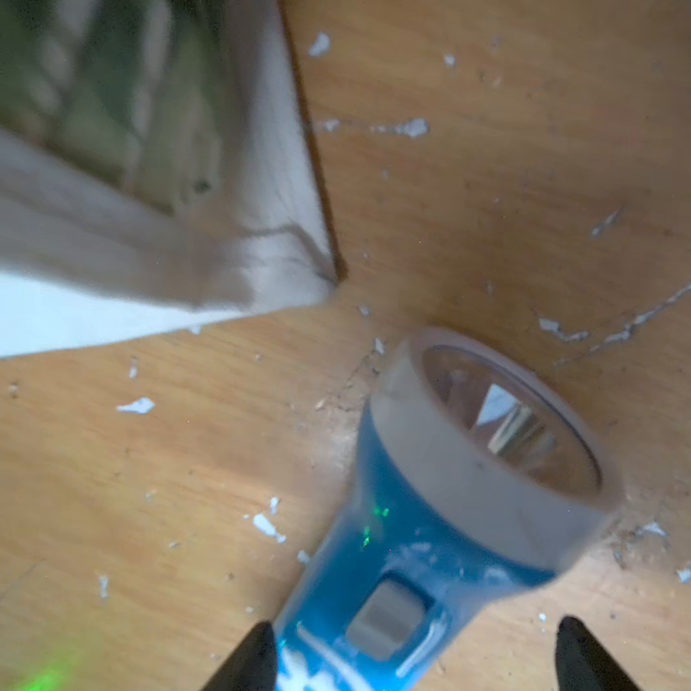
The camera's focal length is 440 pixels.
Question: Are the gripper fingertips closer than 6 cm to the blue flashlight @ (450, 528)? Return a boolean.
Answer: true

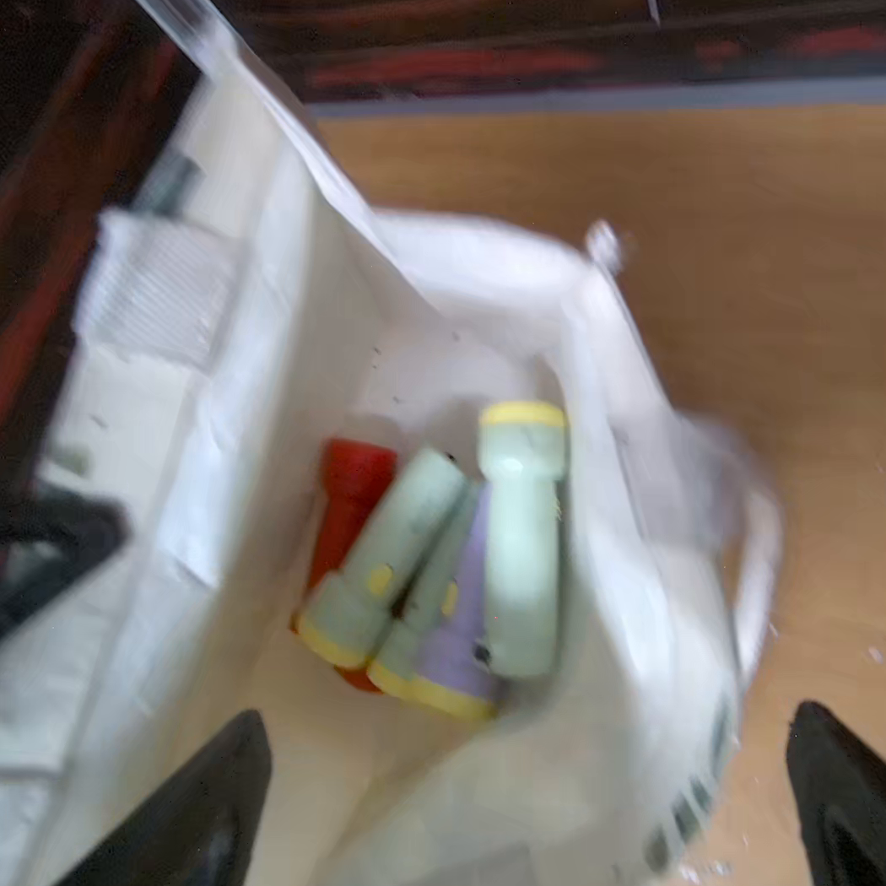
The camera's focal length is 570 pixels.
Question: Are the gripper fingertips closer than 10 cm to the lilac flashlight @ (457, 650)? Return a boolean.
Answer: false

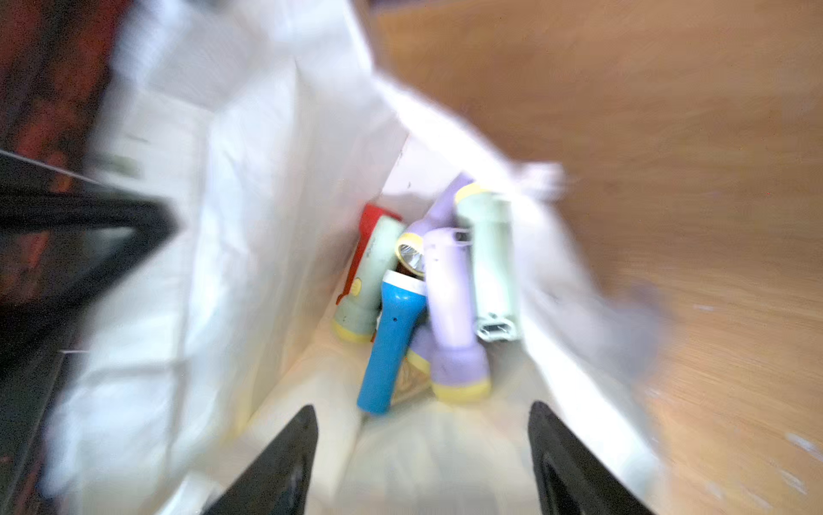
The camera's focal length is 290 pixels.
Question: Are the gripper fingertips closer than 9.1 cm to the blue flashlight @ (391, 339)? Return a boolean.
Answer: false

